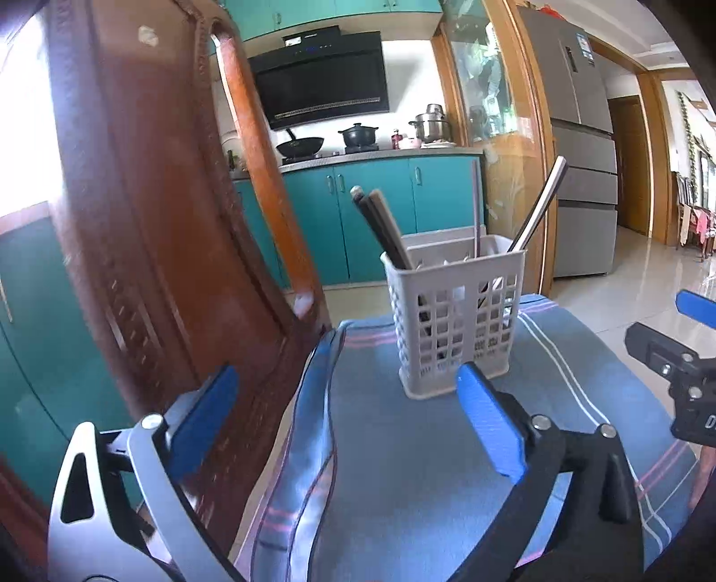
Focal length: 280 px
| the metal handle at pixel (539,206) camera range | 0.215 metres |
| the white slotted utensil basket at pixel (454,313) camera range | 0.244 metres |
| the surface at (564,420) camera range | 0.194 metres |
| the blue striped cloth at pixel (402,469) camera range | 0.204 metres |
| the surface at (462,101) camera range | 1.396 metres |
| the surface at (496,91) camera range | 0.926 metres |
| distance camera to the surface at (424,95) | 1.561 metres |
